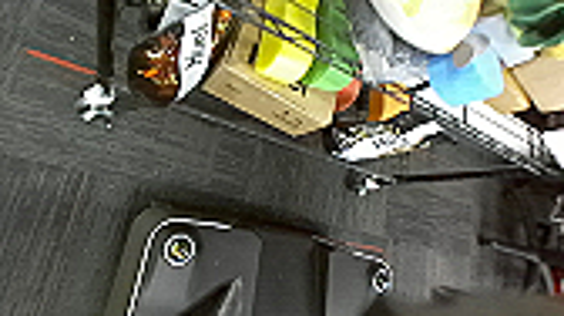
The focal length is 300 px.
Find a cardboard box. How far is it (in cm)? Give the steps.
Location: (297, 112)
Endpoints: (224, 54), (327, 123)
Apparent size = √((327 - 224)² + (123 - 54)²) = 124 px
Physical size ≈ 25.2 cm
Depth = focal length × physical size / apparent size = 300 × 25.2 / 124 = 61.0 cm
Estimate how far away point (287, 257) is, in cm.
69.6
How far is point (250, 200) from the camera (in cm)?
90.8
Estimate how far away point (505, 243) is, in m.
1.419
